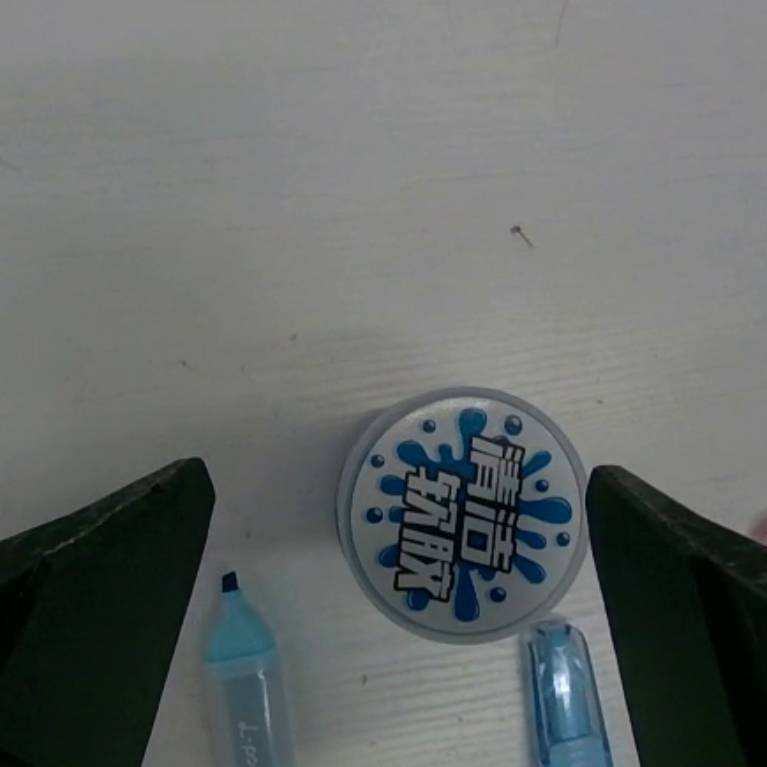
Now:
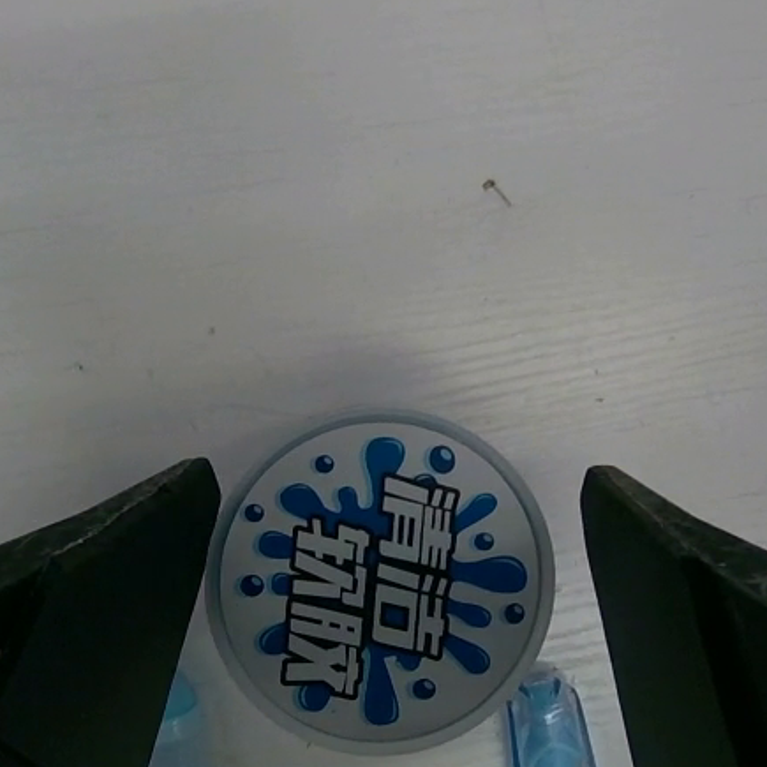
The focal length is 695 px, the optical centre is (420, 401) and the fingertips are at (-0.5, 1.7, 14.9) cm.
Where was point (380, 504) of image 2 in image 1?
[468, 457]
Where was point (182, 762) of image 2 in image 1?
[265, 691]
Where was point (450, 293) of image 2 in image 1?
[485, 314]
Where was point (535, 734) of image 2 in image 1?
[550, 668]
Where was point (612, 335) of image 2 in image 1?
[610, 351]
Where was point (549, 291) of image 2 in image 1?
[561, 315]
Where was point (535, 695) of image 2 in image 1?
[550, 636]
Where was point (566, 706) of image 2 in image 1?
[575, 646]
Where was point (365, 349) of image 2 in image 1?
[418, 355]
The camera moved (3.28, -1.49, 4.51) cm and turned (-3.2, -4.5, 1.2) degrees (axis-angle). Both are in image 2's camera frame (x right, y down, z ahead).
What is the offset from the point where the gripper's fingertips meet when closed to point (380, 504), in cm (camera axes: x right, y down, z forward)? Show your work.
In image 1: (468, 457)
Lens distortion: small
Corrected for the turn = (468, 457) rotated by (3.2, 4.5, -1.2) degrees = (524, 417)
Shift in x = 524 - 380 = 144 px
Pixels from centre = 524 - 420 = 104 px
Depth = (focal length * move right - pixels from centre * move ahead) / shift = (695 * 3.28 - 104 * 4.51) / 144 = (2279.6 - 469.04) / 144 = 1810.56 / 144 = 12.6 cm
Right of the camera = (x - centre x) * depth / focal length = (380 - 420) * 12.6 / 695 = -0.7 cm
Down from the camera = (y - centre y) * depth / focal length = (504 - 401) * 12.6 / 695 = 1.9 cm
From the fingertips = (right, down, depth) - fingertips = (-0.7, 1.9, 12.6) - (-0.5, 1.7, 14.9) = (-0.2, 0.2, -2.3) cm
Would the fingertips close on that exact spot? maybe
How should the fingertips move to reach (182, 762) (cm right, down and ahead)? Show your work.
In image 1: (265, 691)
Lens distortion: small
Corrected for the turn = (265, 691) rotated by (3.2, 4.5, -1.2) degrees = (330, 645)
Shift in x = 330 - 182 = 148 px
Pixels from centre = 330 - 420 = -90 px
Depth = (focal length * move right - pixels from centre * move ahead) / shift = (695 * 3.28 - (-90) * 4.51) / 148 = (2279.6 - (-405.9)) / 148 = 2685.5 / 148 = 18.1 cm
Right of the camera ≈ -6.3 cm
Down from the camera ≈ 9.5 cm
From the fingertips = (right, down, depth) - fingertips = (-6.3, 9.5, 18.1) - (-0.5, 1.7, 14.9) = (-5.8, 7.8, 3.2) cm
Would the fingertips close on that exact spot? no
